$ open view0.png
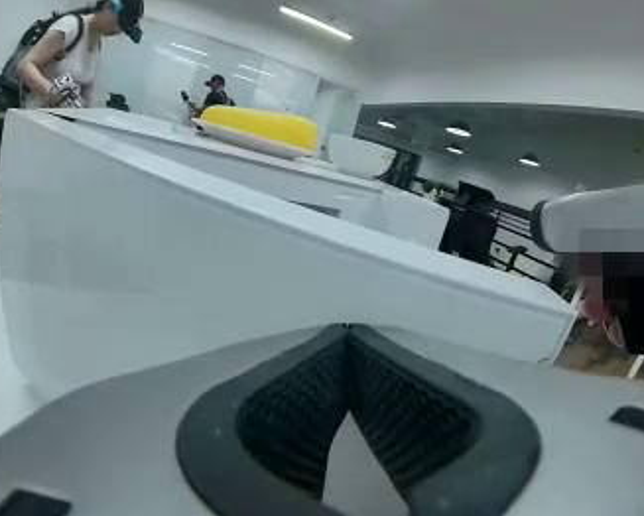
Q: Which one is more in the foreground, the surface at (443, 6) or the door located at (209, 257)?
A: door located at (209, 257)
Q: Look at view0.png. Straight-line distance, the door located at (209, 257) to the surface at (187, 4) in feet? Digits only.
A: 19.2
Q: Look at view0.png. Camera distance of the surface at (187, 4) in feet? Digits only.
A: 11.9
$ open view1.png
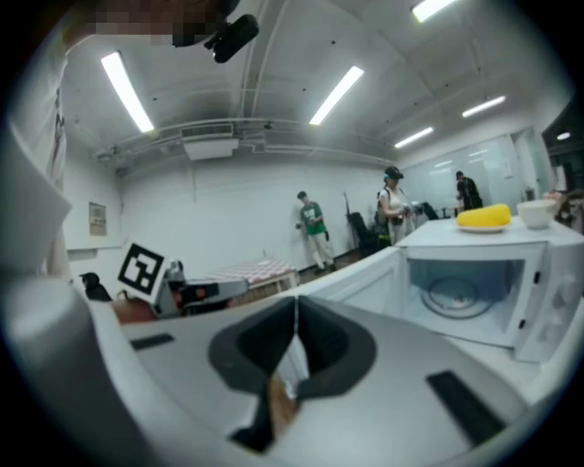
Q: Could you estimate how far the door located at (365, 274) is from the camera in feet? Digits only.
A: 0.8
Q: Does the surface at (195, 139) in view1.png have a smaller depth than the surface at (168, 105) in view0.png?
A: yes
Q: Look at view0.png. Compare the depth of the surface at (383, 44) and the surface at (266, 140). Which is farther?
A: surface at (383, 44)
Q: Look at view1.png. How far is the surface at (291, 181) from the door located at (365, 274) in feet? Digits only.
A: 10.7
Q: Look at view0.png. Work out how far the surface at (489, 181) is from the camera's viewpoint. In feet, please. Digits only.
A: 21.2
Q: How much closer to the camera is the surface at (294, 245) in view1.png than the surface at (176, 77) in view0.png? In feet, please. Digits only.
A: 3.3
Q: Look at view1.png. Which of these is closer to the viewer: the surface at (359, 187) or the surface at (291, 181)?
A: surface at (291, 181)
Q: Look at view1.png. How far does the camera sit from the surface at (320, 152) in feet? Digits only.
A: 10.5
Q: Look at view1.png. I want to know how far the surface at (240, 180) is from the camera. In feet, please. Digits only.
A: 9.2
